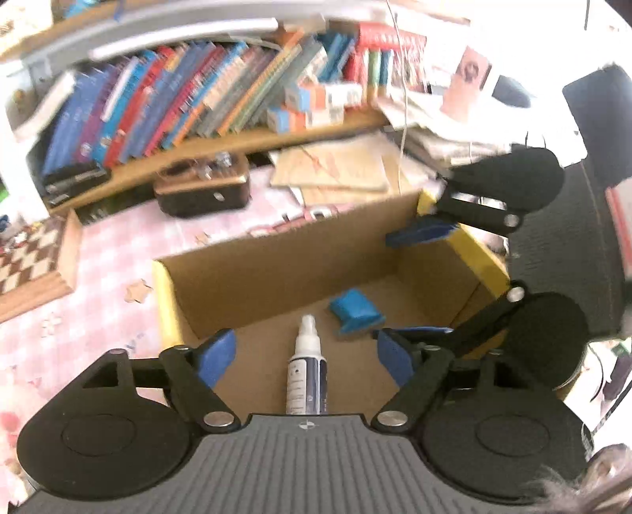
### Let me know the depth of the point at column 333, row 54. Measure in centimeters. No need to be exact.
47

### How far into the scene is the point at column 498, row 284, counting from the camera? Measure in centimeters. No need to be exact.
19

### Is the point at column 281, row 97 nearer than 40 centimetres to the camera or not? Reply YES or NO.
NO

### How far into the scene is the point at column 508, row 113, counting from the camera? Measure in centimeters. No need to be exact.
78

### So how far away from us is the point at column 489, row 93 in this picture? Measure in centimeters. No need to be exact.
41

